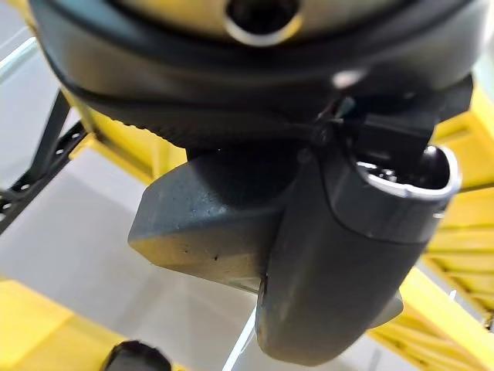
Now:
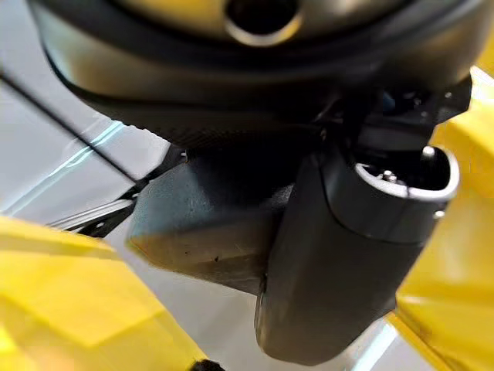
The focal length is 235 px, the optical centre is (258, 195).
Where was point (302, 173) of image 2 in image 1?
on the gripper
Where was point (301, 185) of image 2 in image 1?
on the gripper
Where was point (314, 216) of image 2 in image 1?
on the gripper
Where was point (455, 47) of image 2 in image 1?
on the gripper
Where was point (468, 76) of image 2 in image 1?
on the gripper
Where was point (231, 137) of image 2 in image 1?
on the gripper
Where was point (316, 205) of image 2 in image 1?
on the gripper
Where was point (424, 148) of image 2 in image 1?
on the gripper
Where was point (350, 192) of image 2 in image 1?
on the gripper
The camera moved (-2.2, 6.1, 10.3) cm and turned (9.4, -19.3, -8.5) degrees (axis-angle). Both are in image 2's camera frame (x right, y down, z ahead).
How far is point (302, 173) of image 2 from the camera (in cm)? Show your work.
Match in image 1: it moves with the camera, so can't triangulate
Estimated depth ≈ 6.3 cm
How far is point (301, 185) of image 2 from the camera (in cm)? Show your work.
Match in image 1: it moves with the camera, so can't triangulate
Estimated depth ≈ 6.3 cm
